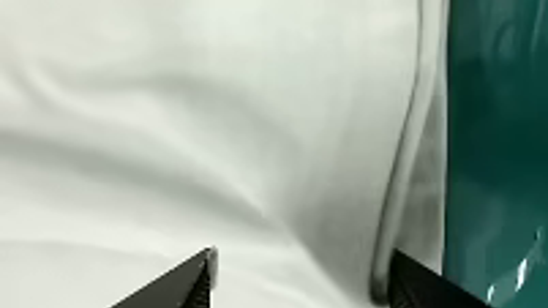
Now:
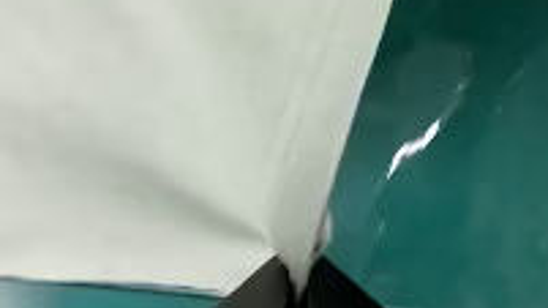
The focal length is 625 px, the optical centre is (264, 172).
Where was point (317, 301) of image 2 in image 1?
on the gripper
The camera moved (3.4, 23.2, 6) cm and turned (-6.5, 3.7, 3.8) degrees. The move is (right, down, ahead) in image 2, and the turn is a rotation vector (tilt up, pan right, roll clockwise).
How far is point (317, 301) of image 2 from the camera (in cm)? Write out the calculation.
In image 1: it moves with the camera, so can't triangulate
Depth ≈ 13.6 cm
